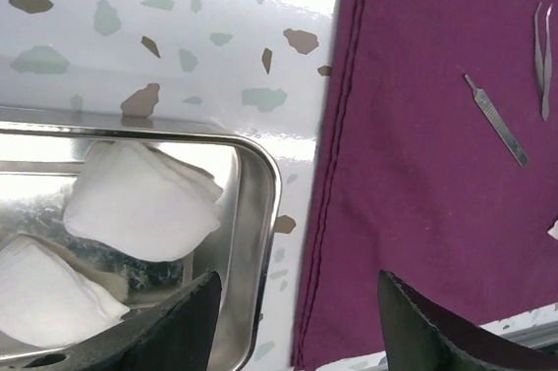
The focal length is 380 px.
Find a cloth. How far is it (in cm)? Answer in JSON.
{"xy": [136, 201], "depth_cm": 19.0}
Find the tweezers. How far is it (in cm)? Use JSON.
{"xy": [542, 64], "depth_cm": 29.0}
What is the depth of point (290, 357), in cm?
32.2
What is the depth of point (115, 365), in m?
0.07
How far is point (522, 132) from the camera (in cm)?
31.7
